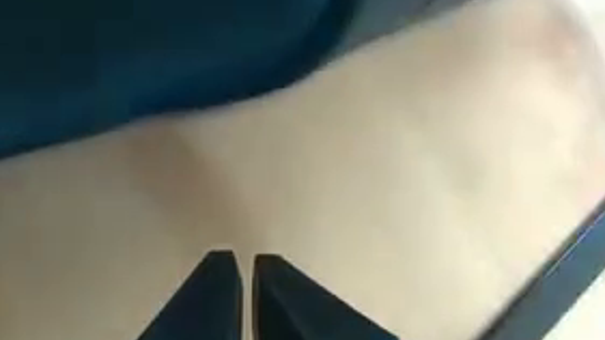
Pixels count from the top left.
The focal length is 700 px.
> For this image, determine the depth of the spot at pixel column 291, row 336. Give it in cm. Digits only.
8.4
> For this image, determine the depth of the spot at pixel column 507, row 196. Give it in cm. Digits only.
16.3
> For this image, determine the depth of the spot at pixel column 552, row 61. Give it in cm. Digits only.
17.4
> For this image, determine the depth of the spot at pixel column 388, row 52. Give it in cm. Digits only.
14.8
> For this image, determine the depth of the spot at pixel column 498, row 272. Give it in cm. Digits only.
16.0
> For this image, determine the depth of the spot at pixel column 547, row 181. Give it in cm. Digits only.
17.0
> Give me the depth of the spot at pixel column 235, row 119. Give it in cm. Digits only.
12.7
